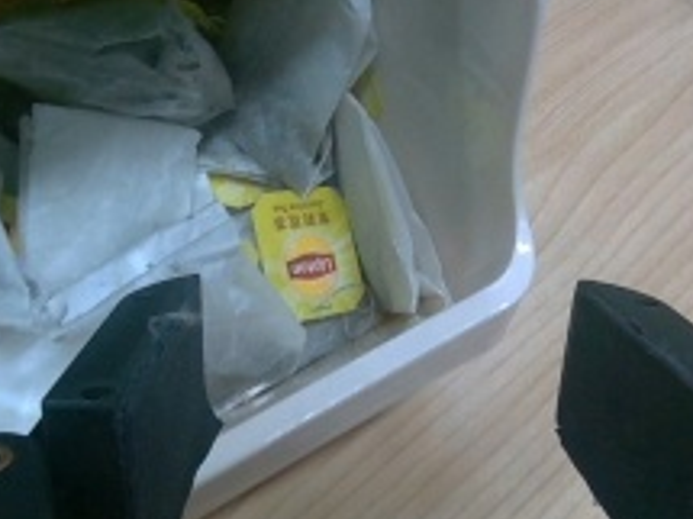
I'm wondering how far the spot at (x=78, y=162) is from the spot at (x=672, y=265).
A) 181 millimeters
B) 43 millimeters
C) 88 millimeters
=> A
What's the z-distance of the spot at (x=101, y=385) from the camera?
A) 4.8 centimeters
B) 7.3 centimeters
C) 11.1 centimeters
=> B
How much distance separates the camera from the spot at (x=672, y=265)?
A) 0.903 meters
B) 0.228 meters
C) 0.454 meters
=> B
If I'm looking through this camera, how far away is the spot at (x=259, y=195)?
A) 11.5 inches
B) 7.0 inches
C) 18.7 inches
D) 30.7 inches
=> B
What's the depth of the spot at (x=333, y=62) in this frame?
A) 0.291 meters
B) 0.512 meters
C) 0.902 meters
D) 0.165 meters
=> D
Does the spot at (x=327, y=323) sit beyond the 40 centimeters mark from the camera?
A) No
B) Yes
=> A
